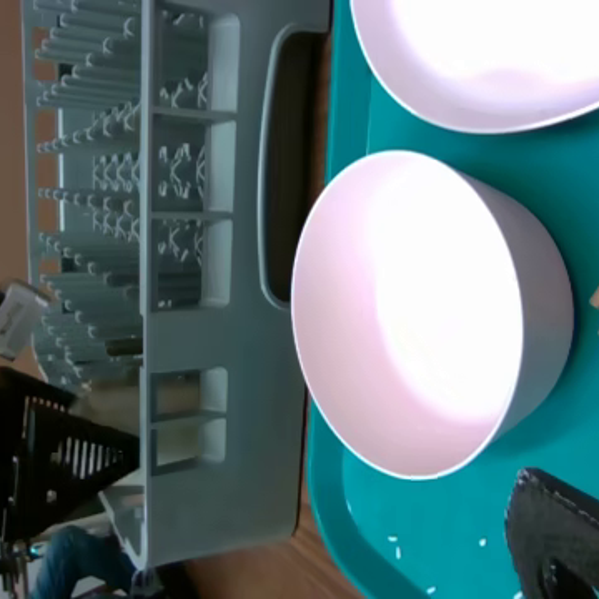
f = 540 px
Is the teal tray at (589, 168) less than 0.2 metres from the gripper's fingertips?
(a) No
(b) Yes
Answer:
(b)
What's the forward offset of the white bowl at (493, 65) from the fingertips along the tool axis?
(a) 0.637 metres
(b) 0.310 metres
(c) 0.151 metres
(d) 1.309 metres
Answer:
(c)
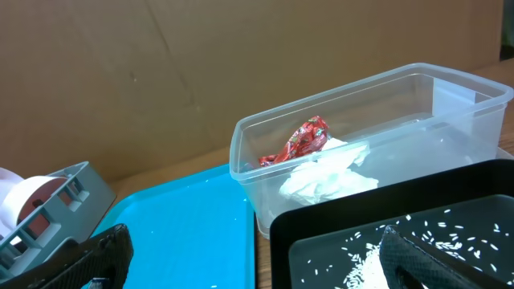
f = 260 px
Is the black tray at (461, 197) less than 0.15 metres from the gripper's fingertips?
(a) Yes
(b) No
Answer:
(b)
